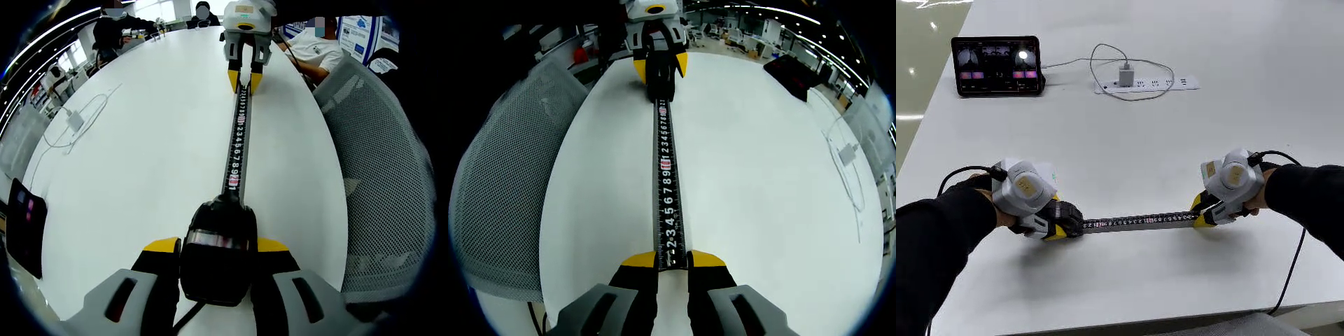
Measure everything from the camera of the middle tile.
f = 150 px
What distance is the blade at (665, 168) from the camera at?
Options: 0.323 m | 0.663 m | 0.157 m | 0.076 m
0.157 m
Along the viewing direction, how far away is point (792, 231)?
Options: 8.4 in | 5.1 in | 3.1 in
5.1 in
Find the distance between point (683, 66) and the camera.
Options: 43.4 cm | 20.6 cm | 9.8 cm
20.6 cm
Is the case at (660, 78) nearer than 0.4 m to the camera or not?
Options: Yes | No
Yes
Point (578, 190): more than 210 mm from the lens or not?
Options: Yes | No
No
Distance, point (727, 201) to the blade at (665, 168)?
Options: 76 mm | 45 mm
76 mm
